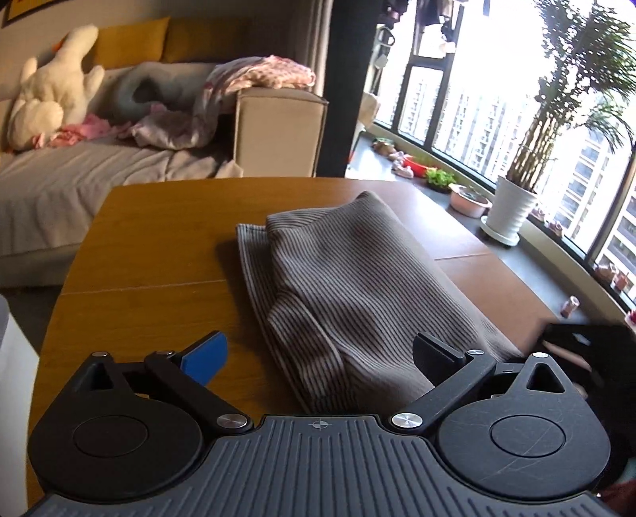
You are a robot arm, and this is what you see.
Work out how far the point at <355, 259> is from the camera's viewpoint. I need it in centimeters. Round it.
Roughly 27 centimeters from the viewpoint.
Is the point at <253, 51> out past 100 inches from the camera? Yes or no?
no
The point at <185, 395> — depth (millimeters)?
I'd say 68 millimeters.
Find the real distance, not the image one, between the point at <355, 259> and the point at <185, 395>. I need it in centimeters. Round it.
approx 22 centimeters
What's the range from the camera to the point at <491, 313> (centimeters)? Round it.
The camera is 30 centimeters from the point at <491, 313>.
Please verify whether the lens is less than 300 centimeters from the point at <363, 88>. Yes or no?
yes
